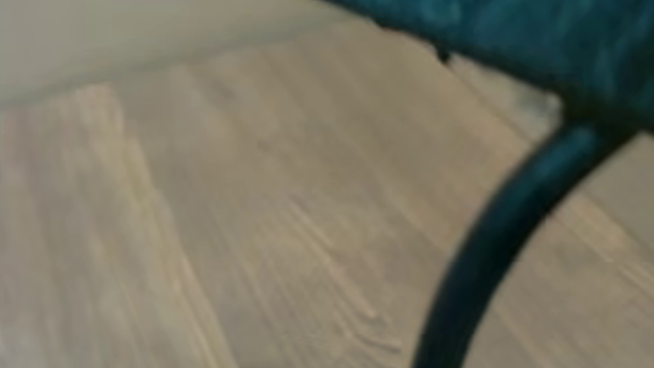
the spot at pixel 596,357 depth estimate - 56.1 cm.
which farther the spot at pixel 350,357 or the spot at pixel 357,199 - The spot at pixel 357,199.
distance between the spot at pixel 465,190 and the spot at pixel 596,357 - 22.5 cm.
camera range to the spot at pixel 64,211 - 73.2 cm.
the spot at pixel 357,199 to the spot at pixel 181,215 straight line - 17.0 cm.
